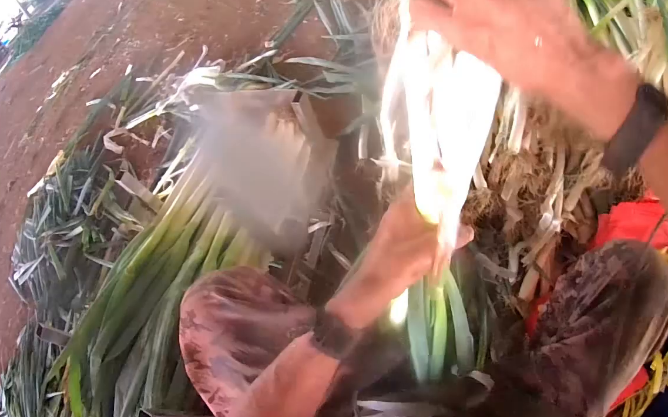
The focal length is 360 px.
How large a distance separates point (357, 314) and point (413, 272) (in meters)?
0.063

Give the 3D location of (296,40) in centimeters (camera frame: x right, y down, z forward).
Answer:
(-16.9, -68.4, 136.8)

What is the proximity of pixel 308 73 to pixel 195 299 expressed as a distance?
101.8 cm

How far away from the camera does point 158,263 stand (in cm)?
60.5

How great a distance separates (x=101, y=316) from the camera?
530 millimetres

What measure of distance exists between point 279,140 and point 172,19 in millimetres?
1737

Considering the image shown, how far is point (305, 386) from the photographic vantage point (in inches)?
12.33

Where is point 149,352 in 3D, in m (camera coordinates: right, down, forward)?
(-0.302, 0.227, 0.492)

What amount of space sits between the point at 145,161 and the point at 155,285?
923 millimetres

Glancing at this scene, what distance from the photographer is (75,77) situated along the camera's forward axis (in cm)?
205.1

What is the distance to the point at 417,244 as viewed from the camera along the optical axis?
1.050 feet

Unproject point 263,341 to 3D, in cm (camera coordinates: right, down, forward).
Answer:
(-8.9, 16.1, 41.5)

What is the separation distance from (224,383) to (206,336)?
0.073 metres

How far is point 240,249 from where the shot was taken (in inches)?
24.81

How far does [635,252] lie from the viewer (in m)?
0.311

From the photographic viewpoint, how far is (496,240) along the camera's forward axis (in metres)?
0.766

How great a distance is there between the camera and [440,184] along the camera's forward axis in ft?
0.994
